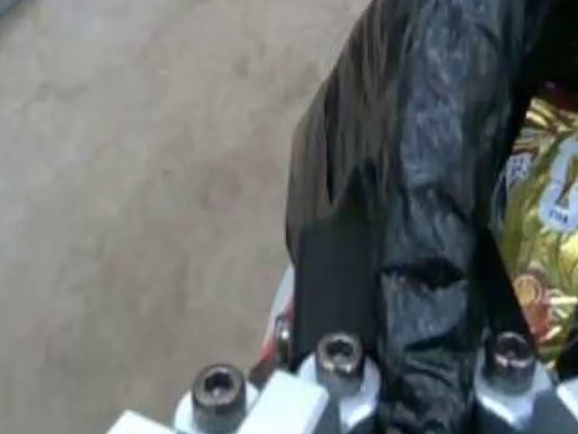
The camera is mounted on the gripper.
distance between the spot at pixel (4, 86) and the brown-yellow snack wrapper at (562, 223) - 482 mm.
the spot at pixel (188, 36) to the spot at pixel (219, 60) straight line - 38 mm.
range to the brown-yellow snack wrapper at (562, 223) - 246 mm.
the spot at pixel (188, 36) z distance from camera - 592 mm.
